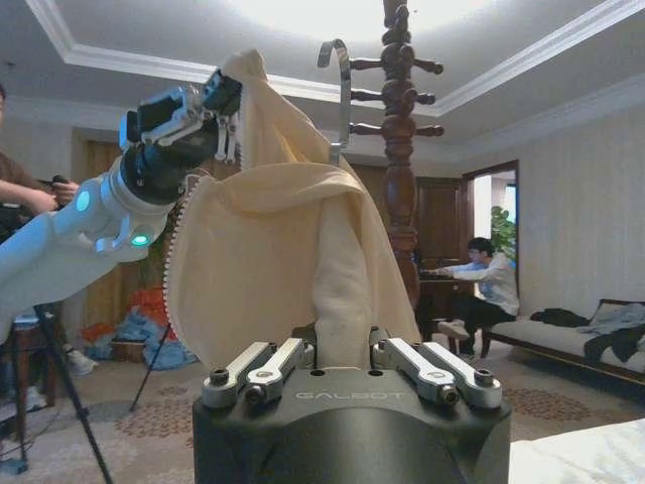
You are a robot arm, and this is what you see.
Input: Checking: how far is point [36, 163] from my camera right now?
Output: 376 centimeters
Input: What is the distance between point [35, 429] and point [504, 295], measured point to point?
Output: 374 centimeters
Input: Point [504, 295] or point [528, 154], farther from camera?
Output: point [528, 154]
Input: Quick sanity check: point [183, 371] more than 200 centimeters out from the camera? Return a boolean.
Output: true
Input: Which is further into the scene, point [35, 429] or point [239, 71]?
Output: point [35, 429]
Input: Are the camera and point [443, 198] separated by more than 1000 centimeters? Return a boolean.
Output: false
